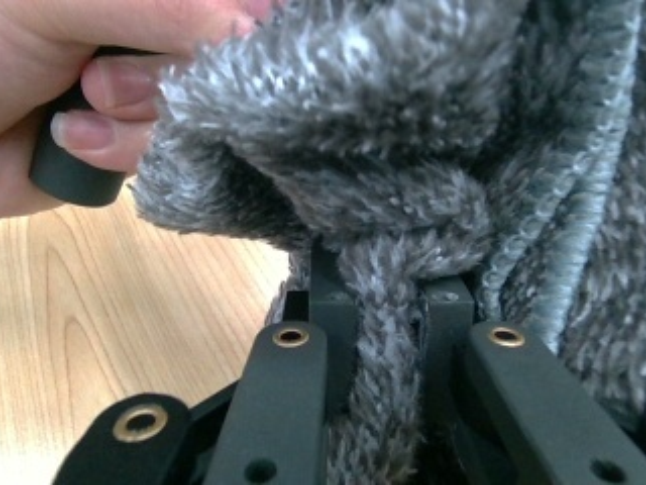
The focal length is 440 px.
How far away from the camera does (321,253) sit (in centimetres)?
8.9

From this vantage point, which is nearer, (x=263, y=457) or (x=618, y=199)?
(x=263, y=457)

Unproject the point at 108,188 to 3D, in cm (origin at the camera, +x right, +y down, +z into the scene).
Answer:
(-6.2, -1.5, 12.8)

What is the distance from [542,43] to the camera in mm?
67

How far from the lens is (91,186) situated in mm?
125

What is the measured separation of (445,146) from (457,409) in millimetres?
46

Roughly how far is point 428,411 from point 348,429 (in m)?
0.01

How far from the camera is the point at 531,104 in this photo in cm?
7.2

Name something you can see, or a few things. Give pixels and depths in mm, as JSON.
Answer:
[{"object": "grey cloth", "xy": [384, 294], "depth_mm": 80}]

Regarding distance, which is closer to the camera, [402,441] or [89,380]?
[402,441]

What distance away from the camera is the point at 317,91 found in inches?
2.52

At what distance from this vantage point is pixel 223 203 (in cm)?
8.6

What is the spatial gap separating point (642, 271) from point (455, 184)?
0.118ft

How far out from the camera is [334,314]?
3.07 inches

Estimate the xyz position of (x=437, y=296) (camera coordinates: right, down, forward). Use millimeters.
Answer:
(20, 9, 77)

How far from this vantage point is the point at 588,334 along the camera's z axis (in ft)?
0.26

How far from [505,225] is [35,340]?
0.689 ft

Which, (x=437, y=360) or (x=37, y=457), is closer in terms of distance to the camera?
(x=437, y=360)
